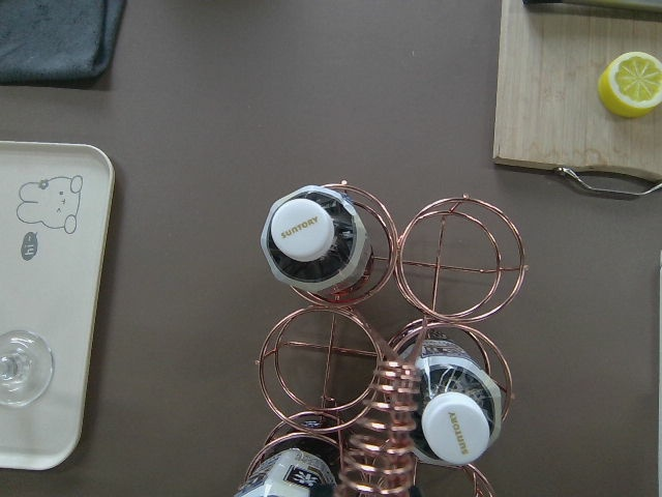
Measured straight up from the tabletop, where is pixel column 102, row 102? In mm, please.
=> Around 0 mm.
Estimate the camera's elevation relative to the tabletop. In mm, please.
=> Around 463 mm.
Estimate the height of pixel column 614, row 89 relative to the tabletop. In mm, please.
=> Around 25 mm.
